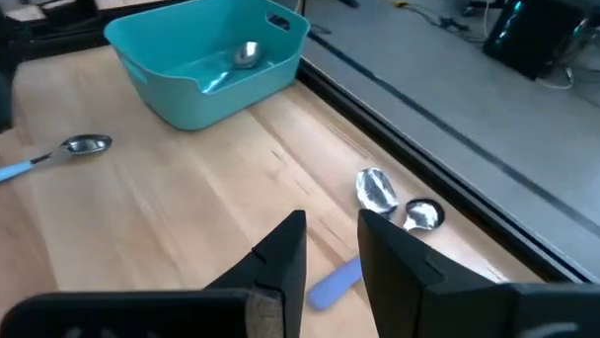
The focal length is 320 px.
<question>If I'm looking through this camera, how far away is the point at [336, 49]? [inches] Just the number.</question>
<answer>91.7</answer>
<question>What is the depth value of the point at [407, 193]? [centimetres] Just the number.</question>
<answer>32.3</answer>
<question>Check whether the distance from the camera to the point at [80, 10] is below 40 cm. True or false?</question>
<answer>True.</answer>
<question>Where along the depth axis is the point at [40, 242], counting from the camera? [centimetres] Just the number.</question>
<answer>25.4</answer>
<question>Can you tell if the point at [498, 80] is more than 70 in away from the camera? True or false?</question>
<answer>True.</answer>
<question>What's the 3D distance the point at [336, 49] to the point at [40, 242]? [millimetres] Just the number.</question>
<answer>2319</answer>
